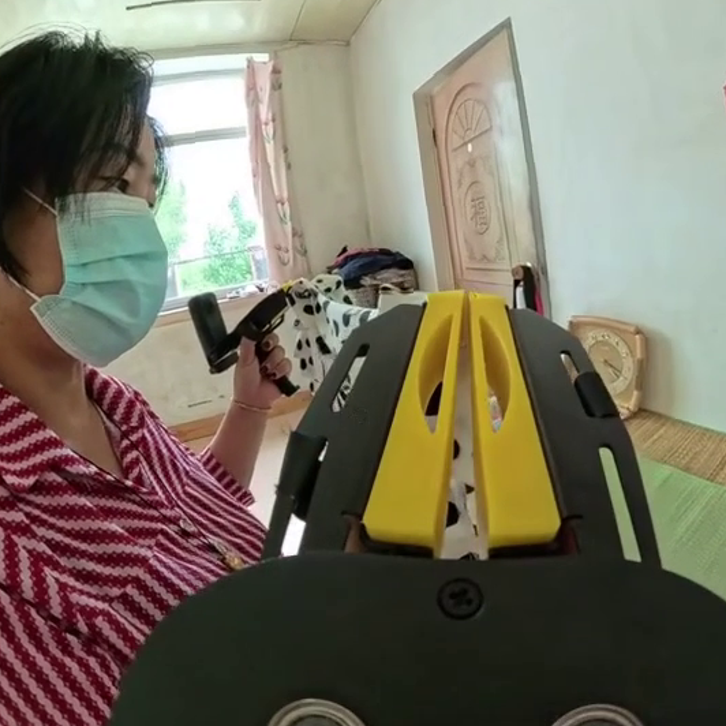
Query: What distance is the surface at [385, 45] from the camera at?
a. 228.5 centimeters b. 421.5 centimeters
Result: a
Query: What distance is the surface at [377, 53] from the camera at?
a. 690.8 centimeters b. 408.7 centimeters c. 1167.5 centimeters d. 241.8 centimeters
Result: d
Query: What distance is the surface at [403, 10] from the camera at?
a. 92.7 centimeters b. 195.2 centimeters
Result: b
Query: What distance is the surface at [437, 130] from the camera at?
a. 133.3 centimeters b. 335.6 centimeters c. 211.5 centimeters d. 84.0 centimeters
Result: c
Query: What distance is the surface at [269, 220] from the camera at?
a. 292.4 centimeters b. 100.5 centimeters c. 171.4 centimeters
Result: a
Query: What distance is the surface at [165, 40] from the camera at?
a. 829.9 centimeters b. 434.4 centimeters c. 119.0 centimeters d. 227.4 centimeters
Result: d
